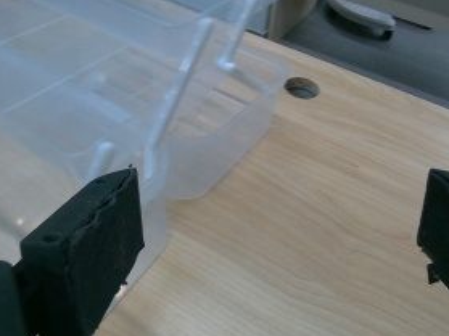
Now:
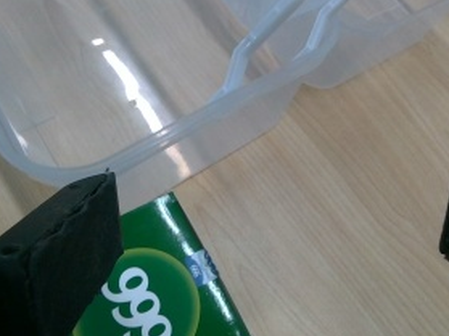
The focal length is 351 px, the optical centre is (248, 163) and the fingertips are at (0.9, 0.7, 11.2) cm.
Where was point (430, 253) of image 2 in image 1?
[343, 302]
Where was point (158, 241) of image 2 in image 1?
out of view
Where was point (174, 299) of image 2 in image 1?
out of view
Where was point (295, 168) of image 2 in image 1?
[195, 276]
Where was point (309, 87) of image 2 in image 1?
[186, 200]
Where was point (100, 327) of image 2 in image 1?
out of view
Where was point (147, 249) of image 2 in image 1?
out of view
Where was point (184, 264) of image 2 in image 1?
out of view
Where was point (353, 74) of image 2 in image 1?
[221, 174]
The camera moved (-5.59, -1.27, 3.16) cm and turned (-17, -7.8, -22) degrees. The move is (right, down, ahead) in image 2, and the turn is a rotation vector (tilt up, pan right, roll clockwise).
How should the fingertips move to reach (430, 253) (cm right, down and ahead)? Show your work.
Match in image 1: (343, 302)
Lens distortion: small
With the camera's turn undone = (343, 302) rotated by (17, 7.8, 22) degrees = (347, 229)
Shift in x = 347 - 430 = -83 px
Pixels from centre = 347 - 248 = 99 px
Depth = (focal length * move right - pixels from centre * move ahead) / shift = (351 * (-5.59) - 99 * 3.16) / (-83) = (-1962.09 - 312.84) / (-83) = -2274.93 / (-83) = 27.4 cm
Right of the camera = (x - centre x) * depth / focal length = (430 - 248) * 27.4 / 351 = 14.2 cm
Down from the camera = (y - centre y) * depth / focal length = (253 - 163) * 27.4 / 351 = 7.0 cm
Offset = (right, down, depth) - fingertips = (14.2, 7.0, 27.4) - (0.9, 0.7, 11.2) = (13.3, 6.3, 16.2) cm
Between the fingers? no
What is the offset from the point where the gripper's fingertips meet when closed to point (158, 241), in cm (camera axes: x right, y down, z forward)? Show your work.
Match in image 1: out of view, so can't triangulate
Depth ~ 16.5 cm
Right of the camera = (x - centre x) * depth / focal length = (158 - 248) * 16.5 / 351 = -4.2 cm
Down from the camera = (y - centre y) * depth / focal length = (241 - 163) * 16.5 / 351 = 3.7 cm
Offset = (right, down, depth) - fingertips = (-4.2, 3.7, 16.5) - (0.9, 0.7, 11.2) = (-5.1, 3.0, 5.3) cm
Between the fingers? no
